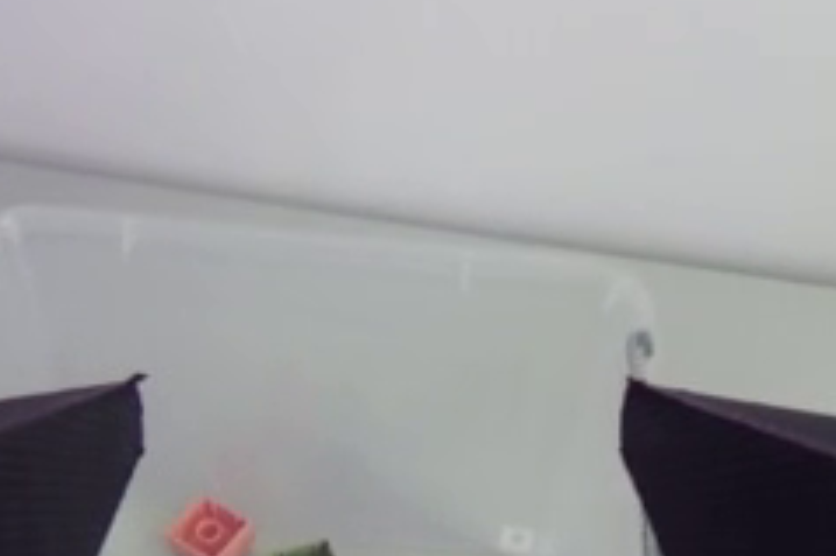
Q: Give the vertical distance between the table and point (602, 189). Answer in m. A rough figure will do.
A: 0.05 meters.
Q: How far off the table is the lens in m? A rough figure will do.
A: 0.36 meters.
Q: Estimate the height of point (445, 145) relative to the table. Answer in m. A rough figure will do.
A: 0.07 meters.
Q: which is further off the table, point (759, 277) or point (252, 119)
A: Point (252, 119).
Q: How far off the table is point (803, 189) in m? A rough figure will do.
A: 0.08 meters.
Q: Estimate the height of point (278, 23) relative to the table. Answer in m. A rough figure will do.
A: 0.16 meters.
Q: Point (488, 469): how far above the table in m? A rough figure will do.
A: 0.06 meters.
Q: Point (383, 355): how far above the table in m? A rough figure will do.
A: 0.12 meters.
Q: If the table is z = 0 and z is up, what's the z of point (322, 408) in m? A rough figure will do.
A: 0.09 meters.
